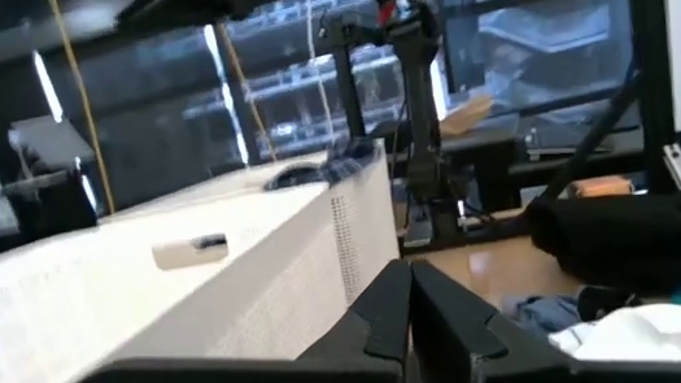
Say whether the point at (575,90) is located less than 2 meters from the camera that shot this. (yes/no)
No
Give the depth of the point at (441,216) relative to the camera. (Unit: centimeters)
Approximately 77.0 centimeters
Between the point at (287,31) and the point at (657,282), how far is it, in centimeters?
Approximately 322.3 centimeters
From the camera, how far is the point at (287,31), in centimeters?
Approximately 328.7 centimeters
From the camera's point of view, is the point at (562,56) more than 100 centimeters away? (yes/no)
Yes
